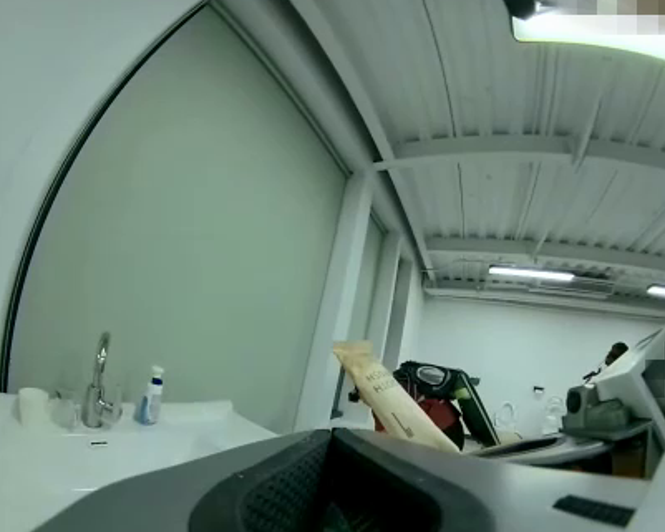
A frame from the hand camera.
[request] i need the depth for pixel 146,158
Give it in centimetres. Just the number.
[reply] 73.0
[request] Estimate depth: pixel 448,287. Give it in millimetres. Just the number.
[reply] 3738
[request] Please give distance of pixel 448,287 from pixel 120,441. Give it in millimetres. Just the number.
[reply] 4091
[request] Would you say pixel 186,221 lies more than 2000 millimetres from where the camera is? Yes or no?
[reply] no
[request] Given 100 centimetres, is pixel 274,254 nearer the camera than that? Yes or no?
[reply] no
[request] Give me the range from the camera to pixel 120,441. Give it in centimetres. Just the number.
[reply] 40.6
